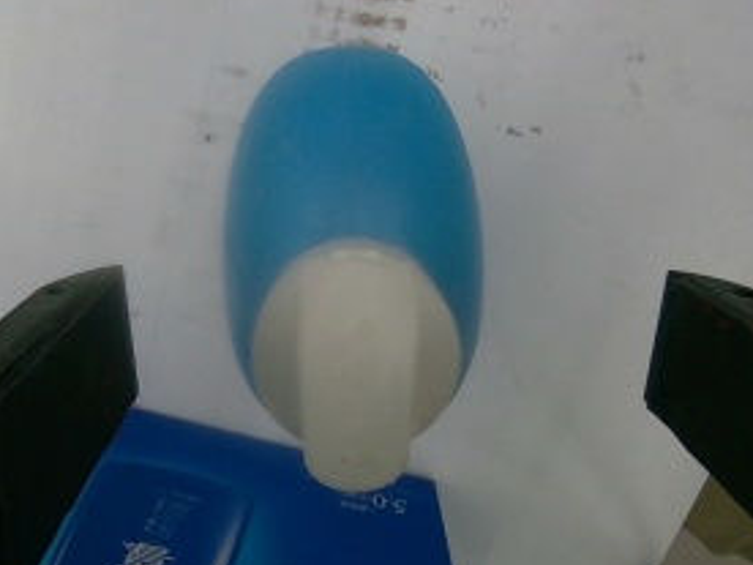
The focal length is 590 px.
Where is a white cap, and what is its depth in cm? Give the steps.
Pixel: (356, 331)
Opposite edges: (294, 264), (411, 436)
Apparent size = √((411 − 294)² + (436 − 264)²) = 208 px
Real size ≈ 3.2 cm
Depth = focal length × real size / apparent size = 590 × 3.2 / 208 = 9.1 cm
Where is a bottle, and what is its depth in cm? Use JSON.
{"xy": [353, 206], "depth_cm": 10.4}
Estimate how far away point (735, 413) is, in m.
0.08
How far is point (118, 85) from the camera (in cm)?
26.6
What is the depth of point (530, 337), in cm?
29.5
